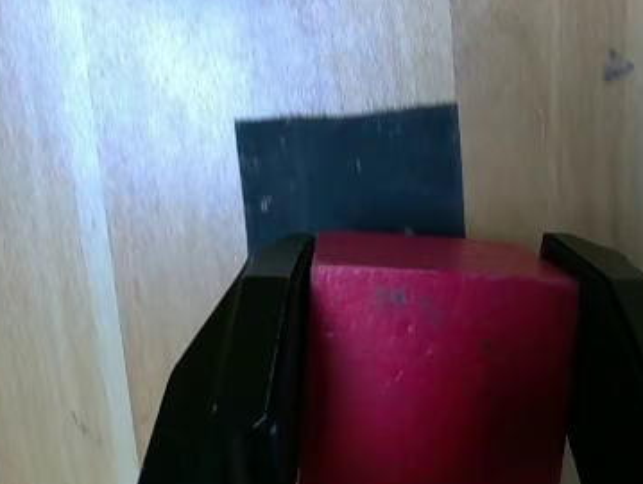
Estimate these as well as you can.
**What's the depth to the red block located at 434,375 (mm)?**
about 107 millimetres

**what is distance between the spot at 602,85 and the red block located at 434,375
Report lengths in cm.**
about 8.3 centimetres

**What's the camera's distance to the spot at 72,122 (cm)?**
about 16.3 centimetres

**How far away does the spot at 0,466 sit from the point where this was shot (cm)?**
about 17.9 centimetres

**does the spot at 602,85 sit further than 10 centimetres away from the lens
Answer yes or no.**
yes

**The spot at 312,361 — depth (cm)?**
about 10.9 centimetres

